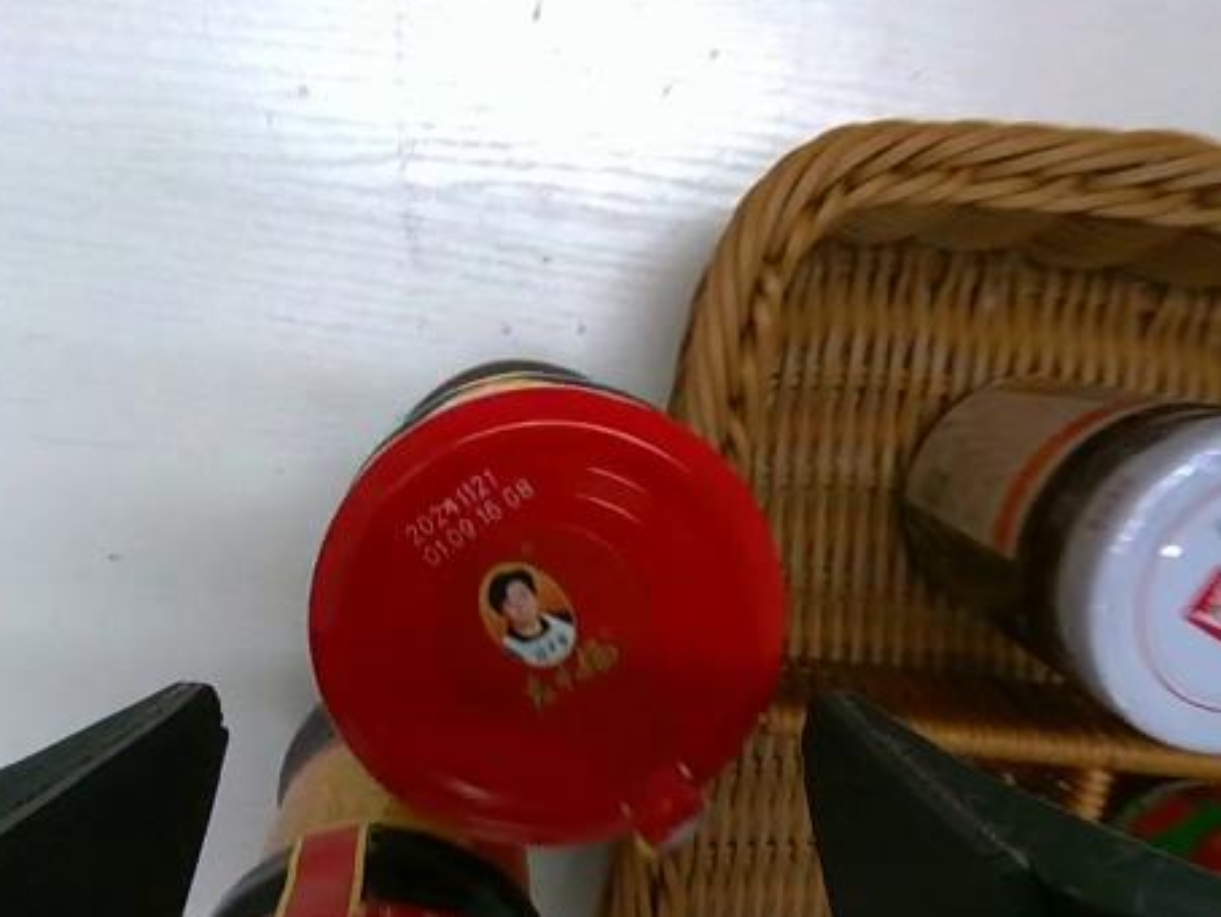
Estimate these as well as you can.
Q: Teleop here, how wide is the red-lidded jar at (549,598) so I can set the jaws?
(A) 64 millimetres
(B) 35 millimetres
A: (A)
Q: Given the wicker tray at (902,267) and the red-lidded jar at (549,598), return the one closer to the camera.
(A) the red-lidded jar
(B) the wicker tray
A: (A)
